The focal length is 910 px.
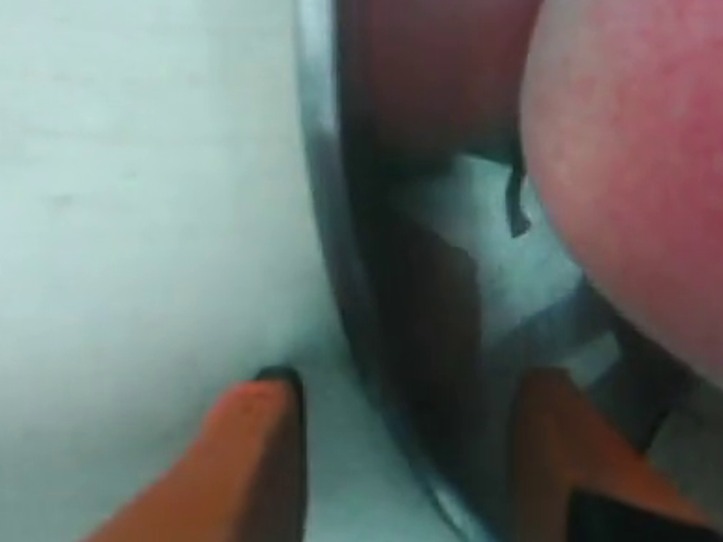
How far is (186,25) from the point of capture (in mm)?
109

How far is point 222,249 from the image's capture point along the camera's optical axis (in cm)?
12.3

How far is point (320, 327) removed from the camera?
0.133 metres

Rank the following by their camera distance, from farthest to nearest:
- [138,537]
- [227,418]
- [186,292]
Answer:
[186,292] → [227,418] → [138,537]

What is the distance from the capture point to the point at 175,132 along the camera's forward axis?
0.374 feet

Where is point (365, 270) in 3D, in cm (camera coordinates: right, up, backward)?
(0.0, 0.0, -11.8)

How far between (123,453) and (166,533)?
51mm

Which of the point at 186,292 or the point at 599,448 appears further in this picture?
the point at 186,292

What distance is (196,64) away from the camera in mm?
111

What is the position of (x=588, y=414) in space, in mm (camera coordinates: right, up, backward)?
(25, -16, -103)

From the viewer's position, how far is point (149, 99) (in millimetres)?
111

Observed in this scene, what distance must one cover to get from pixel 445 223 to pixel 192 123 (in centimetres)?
3.5

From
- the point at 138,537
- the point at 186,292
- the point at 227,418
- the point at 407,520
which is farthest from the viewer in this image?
the point at 407,520

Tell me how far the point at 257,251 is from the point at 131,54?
1.23 inches

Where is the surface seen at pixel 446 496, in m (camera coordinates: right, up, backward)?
(0.012, -0.032, -0.136)

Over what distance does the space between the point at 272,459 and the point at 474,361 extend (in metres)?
0.040

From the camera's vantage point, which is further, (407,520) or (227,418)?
(407,520)

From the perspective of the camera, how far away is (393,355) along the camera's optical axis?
12.5 cm

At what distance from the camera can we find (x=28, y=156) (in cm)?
10.9

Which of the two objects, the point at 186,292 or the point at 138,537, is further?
the point at 186,292

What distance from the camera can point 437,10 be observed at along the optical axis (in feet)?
0.360

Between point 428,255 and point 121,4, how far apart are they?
0.049 metres
